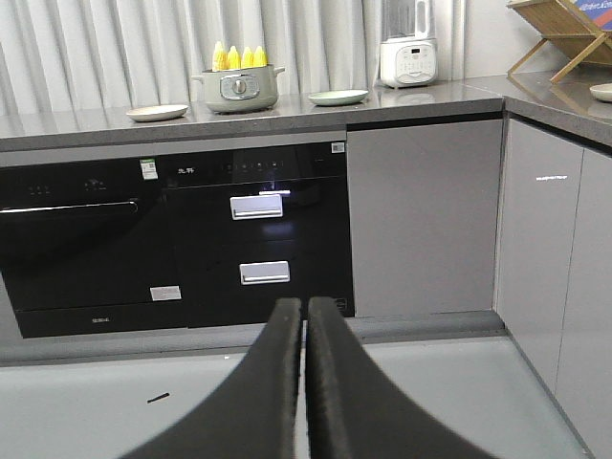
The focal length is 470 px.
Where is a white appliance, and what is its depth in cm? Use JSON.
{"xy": [408, 47], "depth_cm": 173.6}
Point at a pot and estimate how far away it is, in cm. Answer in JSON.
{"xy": [243, 90], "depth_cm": 147.0}
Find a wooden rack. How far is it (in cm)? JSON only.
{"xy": [564, 26], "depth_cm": 157.8}
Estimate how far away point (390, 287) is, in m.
1.610
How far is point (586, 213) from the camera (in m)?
1.001
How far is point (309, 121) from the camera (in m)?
1.407
